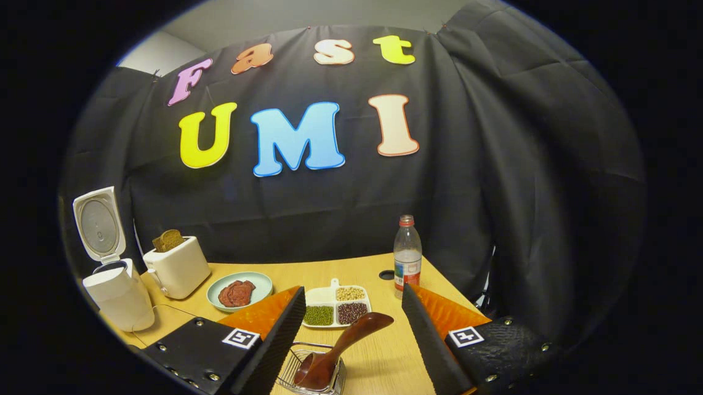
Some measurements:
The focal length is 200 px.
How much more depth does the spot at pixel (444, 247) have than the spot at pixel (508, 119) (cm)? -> 23.5 cm
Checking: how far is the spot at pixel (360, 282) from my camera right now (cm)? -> 47.6 cm
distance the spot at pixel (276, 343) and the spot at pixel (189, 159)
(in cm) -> 98.4 cm
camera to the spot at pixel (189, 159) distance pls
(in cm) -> 67.1 cm
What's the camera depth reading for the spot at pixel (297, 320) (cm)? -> 11.0 cm
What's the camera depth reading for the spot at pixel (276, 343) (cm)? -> 6.9 cm
